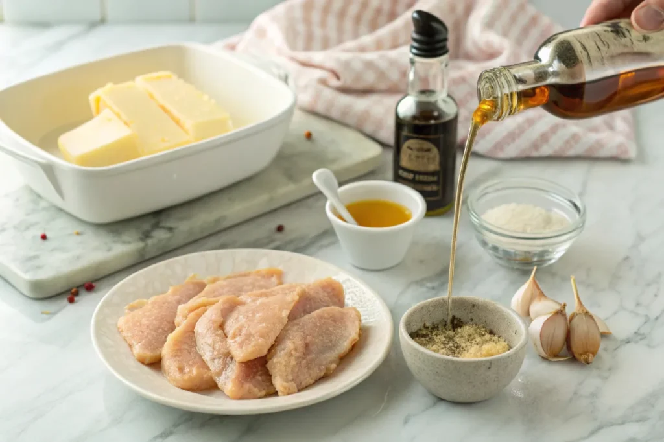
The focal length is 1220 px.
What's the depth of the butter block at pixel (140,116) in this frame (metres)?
That's 1.077 metres.

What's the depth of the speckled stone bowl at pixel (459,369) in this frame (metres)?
That's 0.830 metres.

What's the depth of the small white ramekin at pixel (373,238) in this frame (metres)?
That's 0.988 metres.

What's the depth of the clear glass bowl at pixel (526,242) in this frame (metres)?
That's 0.978 metres.

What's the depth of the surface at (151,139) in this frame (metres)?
That's 1.059 metres.

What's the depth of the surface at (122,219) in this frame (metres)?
That's 1.029 metres.

